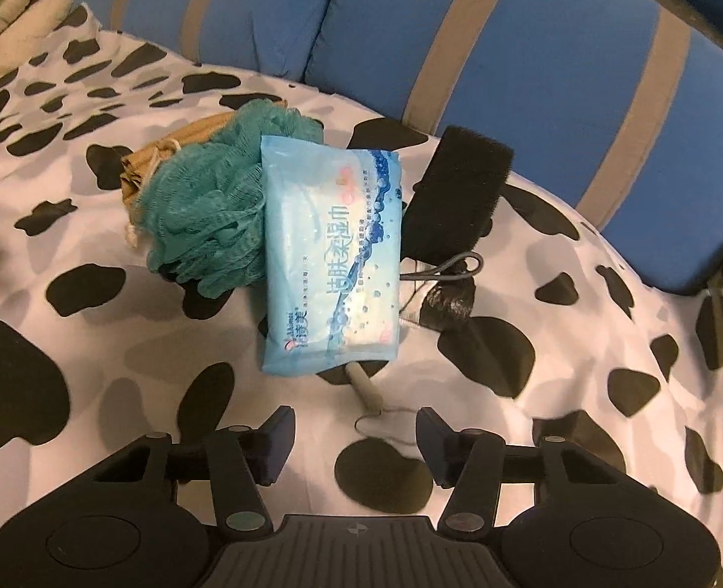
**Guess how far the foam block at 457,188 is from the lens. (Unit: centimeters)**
Estimated at 20.4 centimeters.

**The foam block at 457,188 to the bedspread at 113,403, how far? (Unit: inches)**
Around 8.9 inches, point to point.

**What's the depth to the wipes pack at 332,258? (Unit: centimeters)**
It's about 18.7 centimeters away.

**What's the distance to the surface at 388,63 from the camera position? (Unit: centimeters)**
38.5 centimeters, roughly.

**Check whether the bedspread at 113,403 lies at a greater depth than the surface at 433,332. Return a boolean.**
false

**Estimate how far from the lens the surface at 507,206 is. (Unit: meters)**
0.338 meters, roughly.

